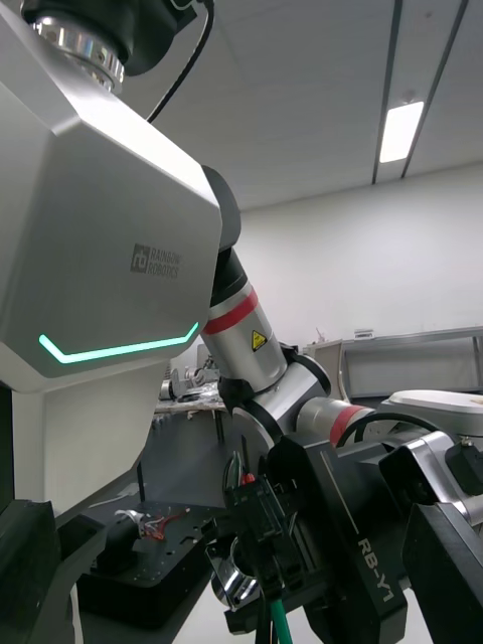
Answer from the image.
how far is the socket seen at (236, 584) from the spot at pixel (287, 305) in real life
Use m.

5.19 meters.

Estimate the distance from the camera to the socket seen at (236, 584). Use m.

0.20 meters.

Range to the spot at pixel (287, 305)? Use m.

5.33 meters.

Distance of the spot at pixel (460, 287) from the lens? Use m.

4.53 meters.

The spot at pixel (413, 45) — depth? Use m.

2.61 meters.

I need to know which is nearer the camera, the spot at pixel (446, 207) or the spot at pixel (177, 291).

The spot at pixel (177, 291).

